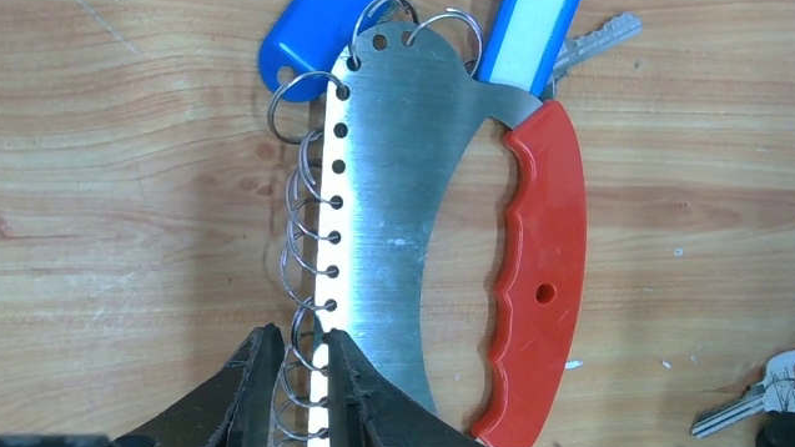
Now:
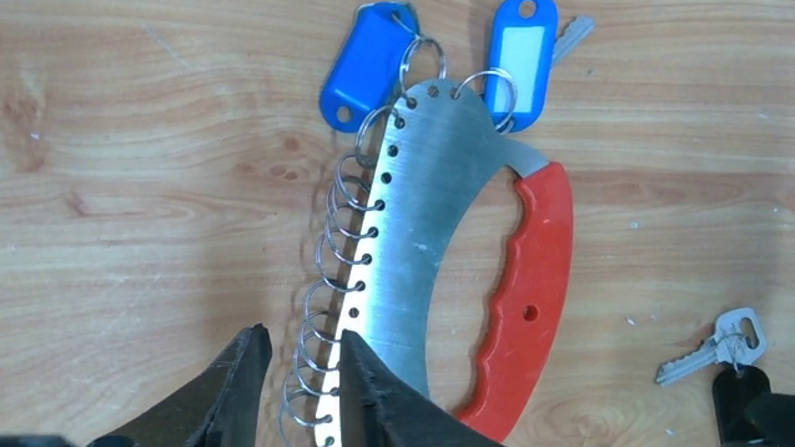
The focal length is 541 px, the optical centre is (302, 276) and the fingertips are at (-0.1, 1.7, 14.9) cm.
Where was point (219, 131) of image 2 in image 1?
[175, 135]
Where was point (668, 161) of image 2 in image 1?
[725, 176]
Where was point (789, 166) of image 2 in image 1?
out of view
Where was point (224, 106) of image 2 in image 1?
[181, 103]
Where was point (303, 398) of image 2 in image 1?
[291, 446]
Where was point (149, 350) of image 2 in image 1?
[90, 399]
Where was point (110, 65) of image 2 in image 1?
[34, 49]
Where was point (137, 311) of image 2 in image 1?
[75, 353]
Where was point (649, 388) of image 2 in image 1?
[683, 440]
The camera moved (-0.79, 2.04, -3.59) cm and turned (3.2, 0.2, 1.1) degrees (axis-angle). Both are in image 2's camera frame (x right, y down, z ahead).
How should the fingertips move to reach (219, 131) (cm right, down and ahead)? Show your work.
Match in image 1: (175, 135)
Lens distortion: small
Corrected for the turn = (175, 135) rotated by (-3.2, -0.2, -1.1) degrees = (172, 169)
Disparity in x = 172 − 219 = -47 px
Pixels from centre = 172 − 302 = -130 px
Depth = (focal length × move right − pixels from centre × move ahead) ÷ disparity = (541 × (-0.79) − (-130) × (-3.59)) ÷ (-47) = (-427.39 − 466.7) ÷ (-47) = -894.09 ÷ (-47) = 19.0 cm
Right of the camera = (x − centre x) × depth ÷ focal length = (219 − 302) × 19.0 ÷ 541 = -2.9 cm
Down from the camera = (y − centre y) × depth ÷ focal length = (131 − 276) × 19.0 ÷ 541 = -5.1 cm
From the fingertips = (right, down, depth) − fingertips = (-2.9, -5.1, 19.0) − (-0.1, 1.7, 14.9) = (-2.8, -6.8, 4.1) cm
Is that point where the fingertips would close? no
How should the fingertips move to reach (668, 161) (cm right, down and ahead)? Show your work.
Match in image 1: (725, 176)
Lens distortion: small
Corrected for the turn = (725, 176) rotated by (-3.2, -0.2, -1.1) degrees = (716, 199)
Disparity in x = 716 − 668 = 48 px
Pixels from centre = 716 − 302 = 414 px
Depth = (focal length × move right − pixels from centre × move ahead) ÷ disparity = (541 × (-0.79) − 414 × (-3.59)) ÷ 48 = (-427.39 − (-1486.26)) ÷ 48 = 1058.87 ÷ 48 = 22.1 cm
Right of the camera ≈ 15.1 cm
Down from the camera ≈ -4.8 cm
From the fingertips = (right, down, depth) − fingertips = (15.1, -4.8, 22.1) − (-0.1, 1.7, 14.9) = (15.2, -6.5, 7.2) cm
Is that point where the fingertips would close? no
